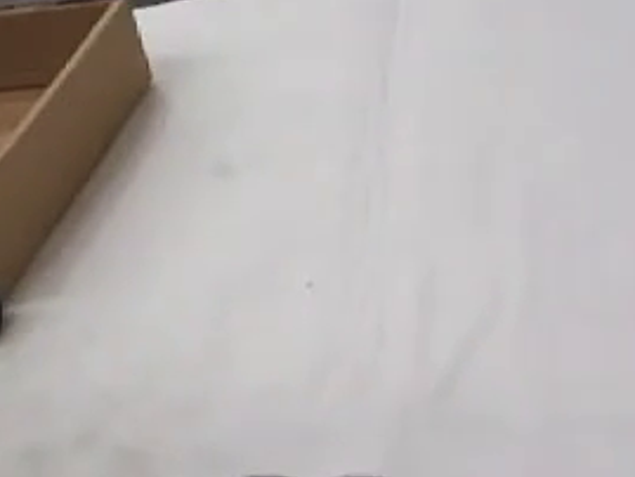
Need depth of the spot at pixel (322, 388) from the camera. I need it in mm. 334
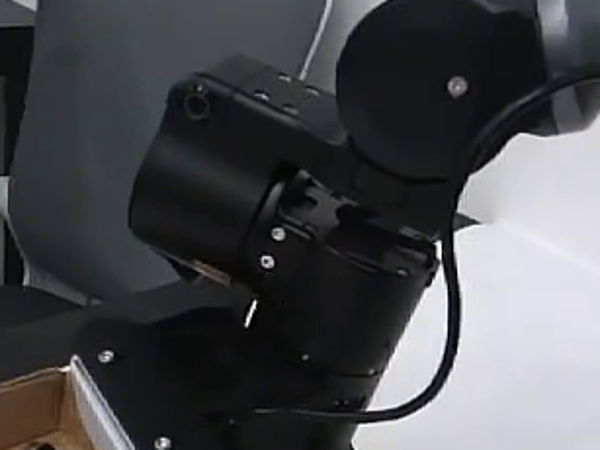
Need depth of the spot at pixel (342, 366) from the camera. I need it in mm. 347
